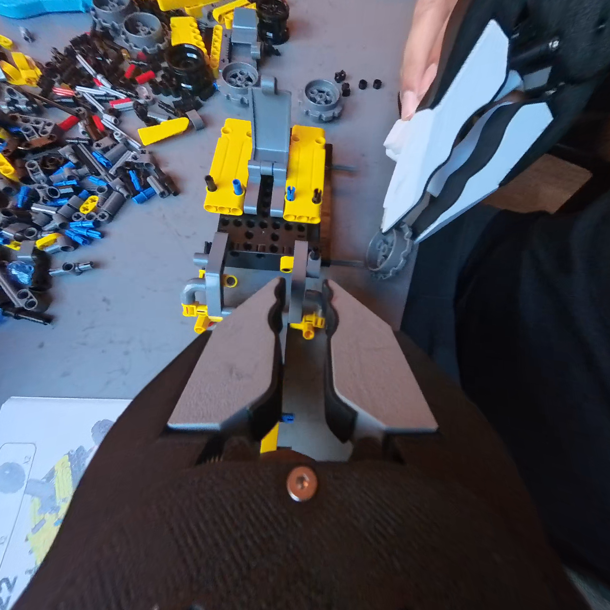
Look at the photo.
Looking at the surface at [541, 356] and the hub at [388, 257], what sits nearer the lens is the hub at [388, 257].
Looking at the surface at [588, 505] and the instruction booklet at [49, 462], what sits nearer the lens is the instruction booklet at [49, 462].
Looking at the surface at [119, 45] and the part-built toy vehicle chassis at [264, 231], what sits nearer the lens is the part-built toy vehicle chassis at [264, 231].
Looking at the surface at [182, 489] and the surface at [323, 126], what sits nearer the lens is the surface at [182, 489].
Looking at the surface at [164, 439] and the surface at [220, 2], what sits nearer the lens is the surface at [164, 439].
